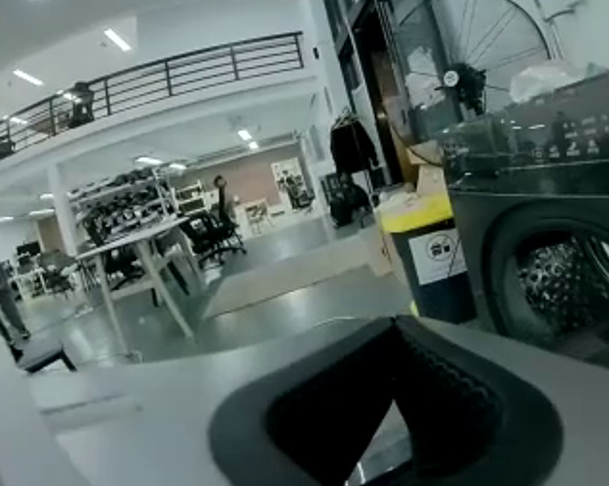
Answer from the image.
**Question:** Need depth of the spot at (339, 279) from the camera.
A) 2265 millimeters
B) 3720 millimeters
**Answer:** A

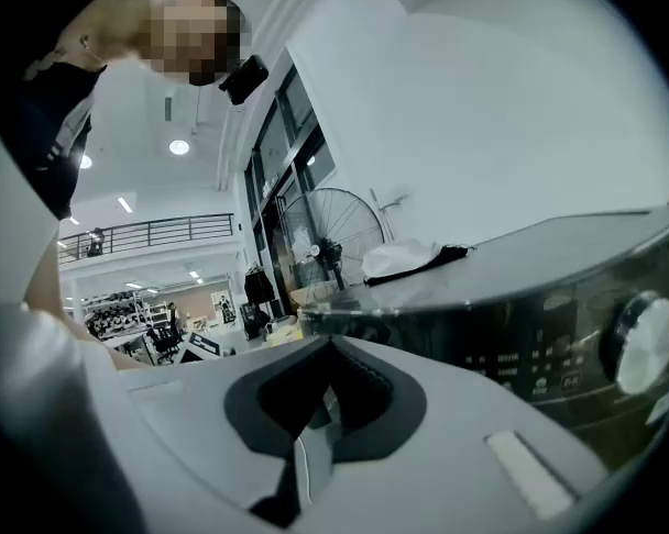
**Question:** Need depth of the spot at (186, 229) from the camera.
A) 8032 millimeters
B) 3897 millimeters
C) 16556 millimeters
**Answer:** B

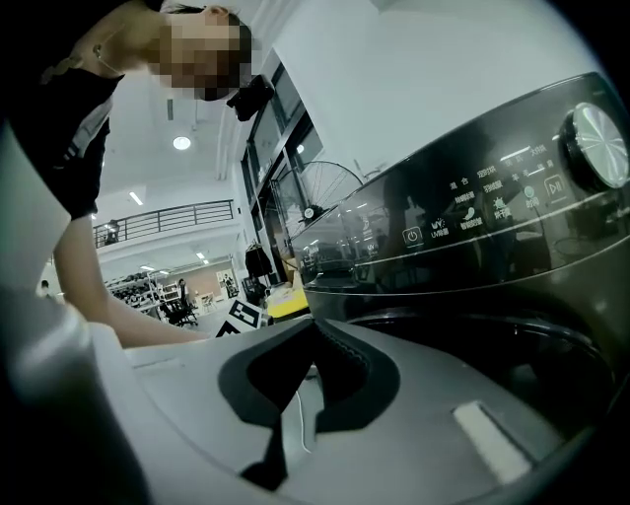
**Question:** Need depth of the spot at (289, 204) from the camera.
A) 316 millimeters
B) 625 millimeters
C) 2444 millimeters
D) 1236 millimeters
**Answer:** C

